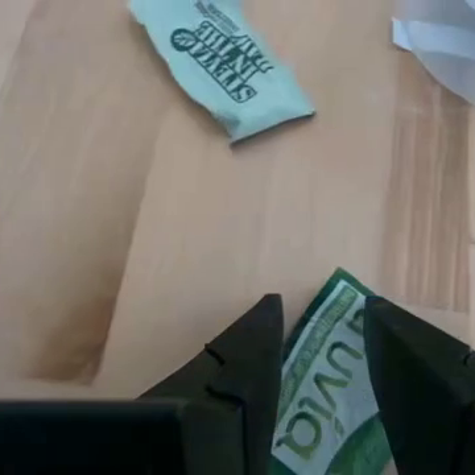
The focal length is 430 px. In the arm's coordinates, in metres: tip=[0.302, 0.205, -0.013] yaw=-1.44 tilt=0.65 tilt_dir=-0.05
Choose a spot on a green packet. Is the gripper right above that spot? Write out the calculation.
Green packet: pixel (321, 391)
Where the gripper would land: (320, 314)
Error right in the image: about 0.000 m
Error up in the image: about -0.018 m
Image right, in the arm's axes = (cos(yaw), sin(yaw)) = (cos(-1.44), sin(-1.44)) = (0.130, -0.991)
Image up, in the arm's axes = (-sin(yaw), cos(yaw)) = (0.991, 0.130)
Move = error right * image right + error up * image up = 0.000 * (0.130, -0.991) + (-0.018) * (0.991, 0.130) = (-0.018, -0.002) m
Target = tip + move = (0.302, 0.205) + (-0.018, -0.002) = (0.284, 0.203) m
Length of the move = sqrt((-0.018)^2 + (-0.002)^2) = 0.018 m
Lined up (within 0.02 m)? 0.018 < 0.02, so yes
